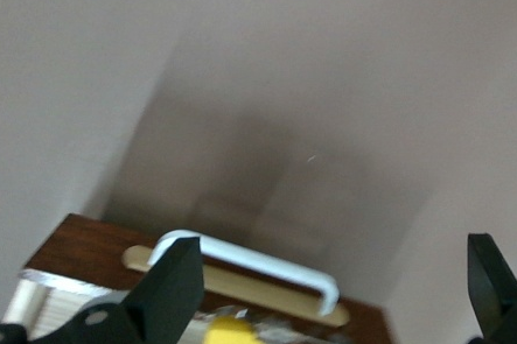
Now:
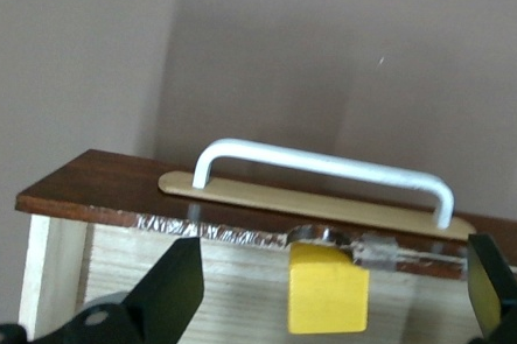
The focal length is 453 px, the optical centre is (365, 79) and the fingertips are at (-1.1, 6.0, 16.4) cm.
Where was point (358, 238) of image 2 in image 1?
[263, 320]
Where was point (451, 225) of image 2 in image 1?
[329, 312]
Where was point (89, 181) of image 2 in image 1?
[72, 252]
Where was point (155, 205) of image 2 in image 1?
[121, 281]
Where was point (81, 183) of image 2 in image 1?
[67, 254]
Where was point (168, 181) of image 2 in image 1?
[131, 256]
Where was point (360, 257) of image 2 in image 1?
[261, 335]
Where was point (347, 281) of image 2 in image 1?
out of view
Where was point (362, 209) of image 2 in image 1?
[269, 292]
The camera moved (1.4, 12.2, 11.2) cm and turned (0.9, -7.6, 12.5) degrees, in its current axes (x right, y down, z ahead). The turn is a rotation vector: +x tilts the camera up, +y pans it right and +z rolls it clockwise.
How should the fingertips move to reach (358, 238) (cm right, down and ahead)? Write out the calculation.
Same point in image 1: (263, 320)
Lens distortion: small
Without the rotation = (263, 320) rotated by (-0.9, 7.6, -12.5) degrees = (378, 336)
Parallax in y = 336 - 238 = 98 px
Pixels from centre = 336 - 79 = 257 px
Depth = (focal length * move down - pixels from centre * move ahead) / parallax = (453 * 12.2 - 257 * 11.2) / 98 = (5526.6 - 2878.4) / 98 = 2648.2 / 98 = 27.0 cm
Right of the camera = (x - centre x) * depth / focal length = (358 - 365) * 27.0 / 453 = -0.4 cm
Down from the camera = (y - centre y) * depth / focal length = (238 - 79) * 27.0 / 453 = 9.5 cm
Offset = (right, down, depth) - fingertips = (-0.4, 9.5, 27.0) - (-1.1, 6.0, 16.4) = (0.7, 3.5, 10.6) cm
Between the fingers? no
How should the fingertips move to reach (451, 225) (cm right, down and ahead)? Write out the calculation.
Same point in image 1: (329, 312)
Lens distortion: small
Without the rotation = (329, 312) rotated by (-0.9, 7.6, -12.5) degrees = (441, 318)
Parallax in y = 318 - 225 = 93 px
Pixels from centre = 318 - 79 = 239 px
Depth = (focal length * move down - pixels from centre * move ahead) / parallax = (453 * 12.2 - 239 * 11.2) / 93 = (5526.6 - 2676.8) / 93 = 2849.8 / 93 = 30.6 cm
Right of the camera = (x - centre x) * depth / focal length = (451 - 365) * 30.6 / 453 = 5.8 cm
Down from the camera = (y - centre y) * depth / focal length = (225 - 79) * 30.6 / 453 = 9.9 cm
Offset = (right, down, depth) - fingertips = (5.8, 9.9, 30.6) - (-1.1, 6.0, 16.4) = (6.9, 3.9, 14.2) cm
Between the fingers? no
